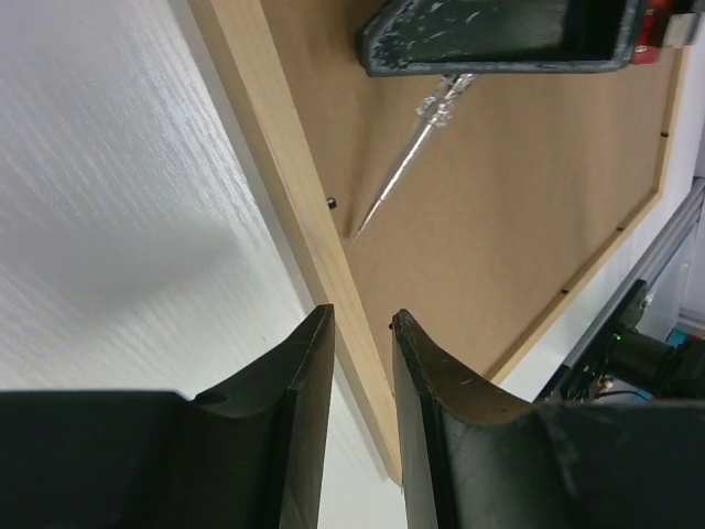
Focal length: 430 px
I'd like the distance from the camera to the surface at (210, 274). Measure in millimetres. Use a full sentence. Relative to the camera, the surface at (210, 274) sits at a depth of 159 millimetres.
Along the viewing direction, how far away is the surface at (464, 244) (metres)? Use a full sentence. From the lens, the surface at (464, 244) is about 0.253 metres away.
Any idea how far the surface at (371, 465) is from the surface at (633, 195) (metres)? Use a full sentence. A straight line from the surface at (371, 465) to the surface at (633, 195) would be 0.361 metres long.
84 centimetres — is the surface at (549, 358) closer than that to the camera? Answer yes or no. yes
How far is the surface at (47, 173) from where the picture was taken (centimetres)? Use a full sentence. The surface at (47, 173) appears at a camera distance of 11.8 centimetres.
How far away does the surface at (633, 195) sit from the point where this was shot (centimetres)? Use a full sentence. From where the picture was taken, the surface at (633, 195) is about 42.1 centimetres away.
